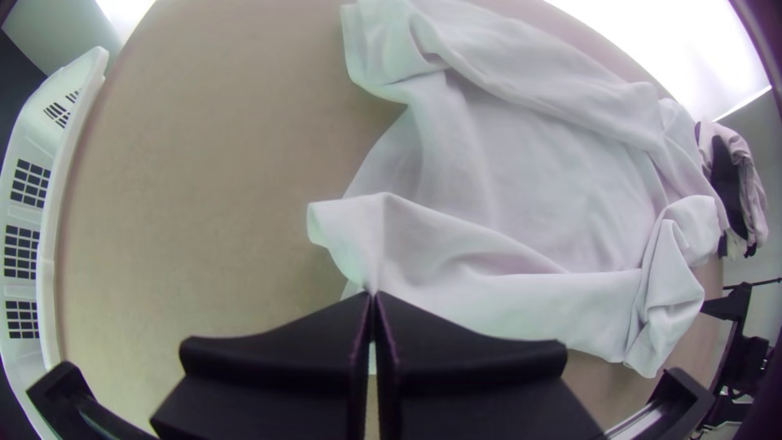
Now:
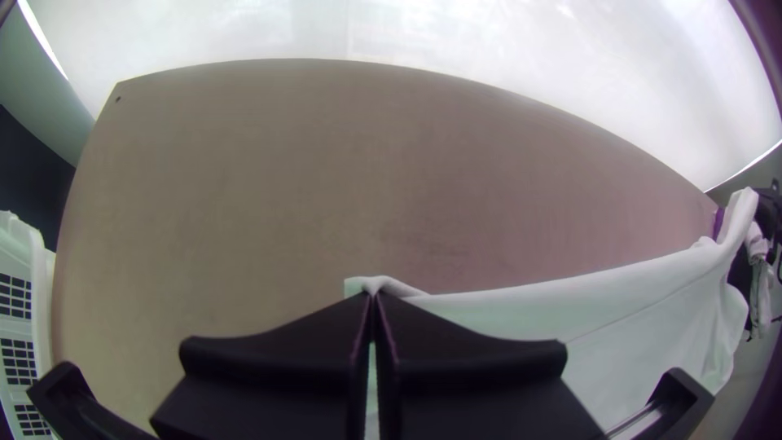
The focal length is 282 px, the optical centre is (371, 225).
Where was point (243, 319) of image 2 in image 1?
[278, 36]
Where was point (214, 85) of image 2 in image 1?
out of view
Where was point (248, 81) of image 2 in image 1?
out of view
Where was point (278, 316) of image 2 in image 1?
[302, 32]
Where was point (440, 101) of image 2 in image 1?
out of view
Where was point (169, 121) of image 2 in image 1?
out of view
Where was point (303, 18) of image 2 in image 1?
out of view
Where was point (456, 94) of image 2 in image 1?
out of view
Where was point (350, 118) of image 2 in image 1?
out of view
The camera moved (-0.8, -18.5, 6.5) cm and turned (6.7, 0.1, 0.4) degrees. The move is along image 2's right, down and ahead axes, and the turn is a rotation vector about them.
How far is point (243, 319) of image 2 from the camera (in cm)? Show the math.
In image 1: (278, 36)
Lens distortion: too large to triangulate
Depth ≈ 13.8 cm
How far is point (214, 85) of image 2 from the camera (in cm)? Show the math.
In image 1: out of view, so can't triangulate
Depth ≈ 17.9 cm
